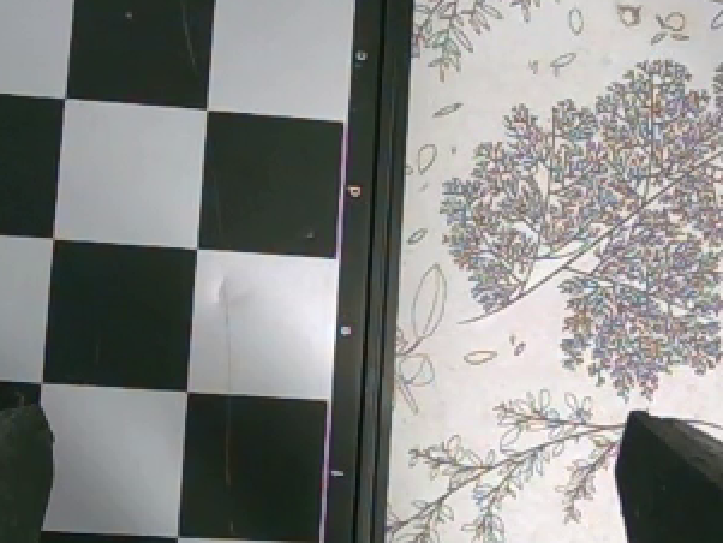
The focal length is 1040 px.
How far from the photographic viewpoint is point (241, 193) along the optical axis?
262 mm

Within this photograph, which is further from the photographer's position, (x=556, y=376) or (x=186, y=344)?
(x=556, y=376)

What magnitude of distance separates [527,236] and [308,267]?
0.218 ft

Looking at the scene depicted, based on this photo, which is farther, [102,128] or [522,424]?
[522,424]

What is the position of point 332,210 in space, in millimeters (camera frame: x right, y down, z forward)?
(-8, -15, 264)

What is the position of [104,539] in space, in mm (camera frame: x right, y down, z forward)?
(-63, 65, 248)

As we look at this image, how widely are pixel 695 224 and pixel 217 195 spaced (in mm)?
136

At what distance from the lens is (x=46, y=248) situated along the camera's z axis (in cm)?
25.5

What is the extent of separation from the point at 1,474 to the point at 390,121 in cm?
16.2

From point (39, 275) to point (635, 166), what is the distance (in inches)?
6.51

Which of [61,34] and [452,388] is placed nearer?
[61,34]

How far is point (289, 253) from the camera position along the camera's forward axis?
262mm

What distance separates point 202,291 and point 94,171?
0.132ft

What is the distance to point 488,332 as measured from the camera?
0.937 ft

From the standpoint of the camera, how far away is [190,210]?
0.852 ft

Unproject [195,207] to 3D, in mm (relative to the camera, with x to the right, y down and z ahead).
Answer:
(-42, -16, 260)

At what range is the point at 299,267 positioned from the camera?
26.1 cm

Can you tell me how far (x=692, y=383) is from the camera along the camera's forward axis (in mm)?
290

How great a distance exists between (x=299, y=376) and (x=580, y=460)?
84 millimetres

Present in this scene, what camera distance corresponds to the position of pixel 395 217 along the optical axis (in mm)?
266

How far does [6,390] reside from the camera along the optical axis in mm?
249
